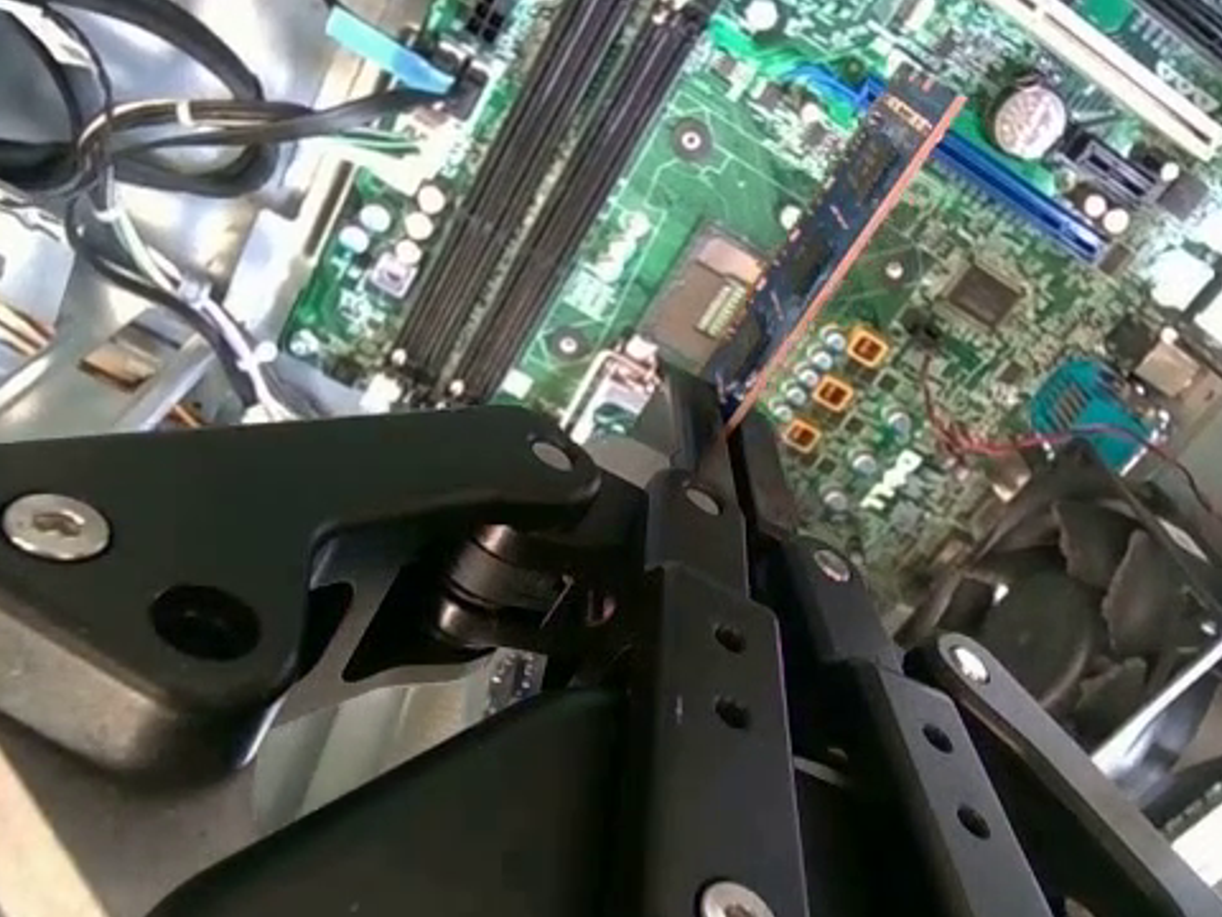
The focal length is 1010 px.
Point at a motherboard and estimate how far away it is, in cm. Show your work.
Position in the image: (1039, 113)
Edge pixels: (429, 19), (1189, 299)
Apparent span = √((1189 - 429)² + (299 - 19)²) = 810 px
Physical span ≈ 24.7 cm
Depth = focal length · physical span / apparent span = 1010 · 24.7 / 810 = 30.8 cm
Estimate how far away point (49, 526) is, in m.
0.07
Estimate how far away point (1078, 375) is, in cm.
32.9
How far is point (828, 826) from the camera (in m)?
0.09
